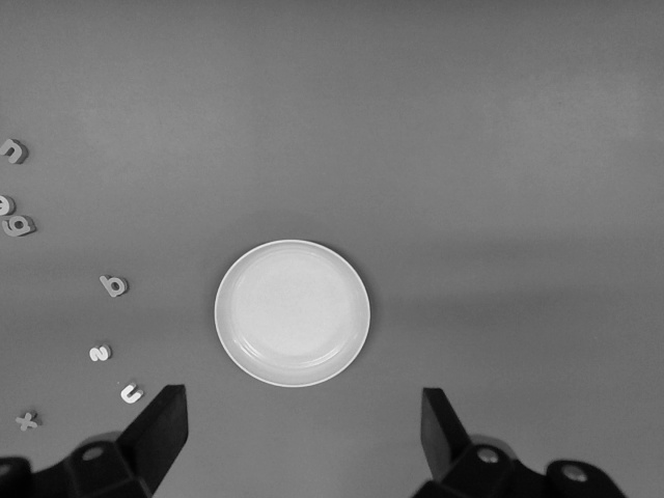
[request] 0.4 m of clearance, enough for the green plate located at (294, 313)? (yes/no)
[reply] yes
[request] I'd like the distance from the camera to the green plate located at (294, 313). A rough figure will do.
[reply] 0.53 m
